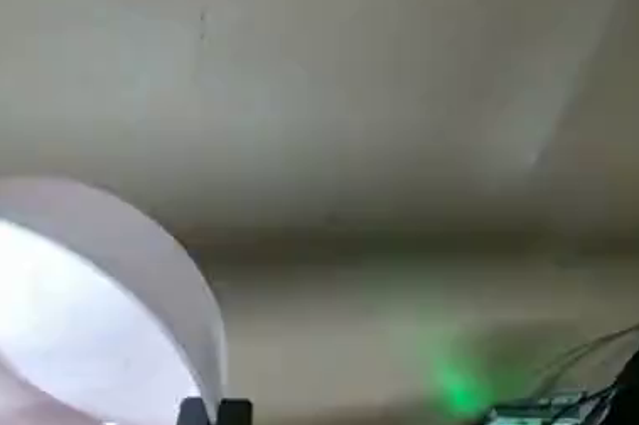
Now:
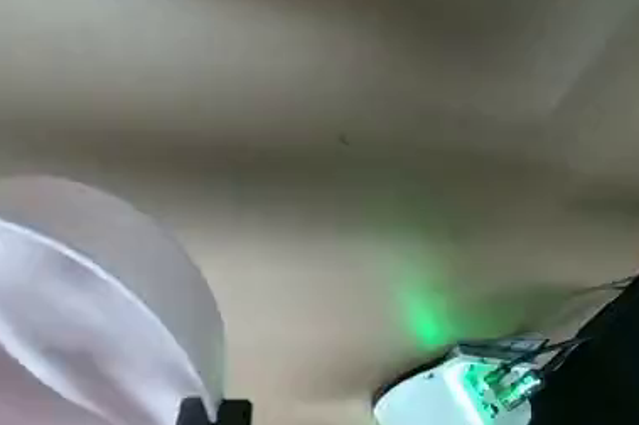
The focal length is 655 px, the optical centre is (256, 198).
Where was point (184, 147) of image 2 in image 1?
[187, 243]
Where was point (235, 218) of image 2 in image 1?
[246, 305]
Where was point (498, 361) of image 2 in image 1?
[538, 420]
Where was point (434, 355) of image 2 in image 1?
[471, 422]
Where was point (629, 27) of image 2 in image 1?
[590, 78]
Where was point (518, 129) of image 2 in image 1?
[505, 185]
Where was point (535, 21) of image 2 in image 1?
[498, 85]
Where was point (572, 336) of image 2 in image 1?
[609, 385]
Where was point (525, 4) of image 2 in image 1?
[484, 71]
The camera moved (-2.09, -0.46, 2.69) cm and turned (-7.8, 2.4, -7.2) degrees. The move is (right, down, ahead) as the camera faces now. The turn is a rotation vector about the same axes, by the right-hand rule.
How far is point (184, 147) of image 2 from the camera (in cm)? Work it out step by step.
Same point in image 1: (187, 243)
Lens distortion: small
With the camera's turn undone = (187, 243) rotated by (7.8, -2.4, 7.2) degrees = (160, 143)
Disparity in x = 160 - 184 = -24 px
Pixels from centre = 160 - 256 = -96 px
Depth = (focal length * move right - pixels from centre * move ahead) / disparity = (655 * (-2.09) - (-96) * 2.69) / (-24) = (-1368.95 - (-258.24)) / (-24) = -1110.71 / (-24) = 46.3 cm
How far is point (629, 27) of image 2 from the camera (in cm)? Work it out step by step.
Same point in image 1: (590, 78)
Lens distortion: small
With the camera's turn undone = (590, 78) rotated by (7.8, -2.4, 7.2) degrees = (584, 29)
Disparity in x = 584 - 629 = -45 px
Pixels from centre = 584 - 256 = 328 px
Depth = (focal length * move right - pixels from centre * move ahead) / disparity = (655 * (-2.09) - 328 * 2.69) / (-45) = (-1368.95 - 882.32) / (-45) = -2251.27 / (-45) = 50.0 cm
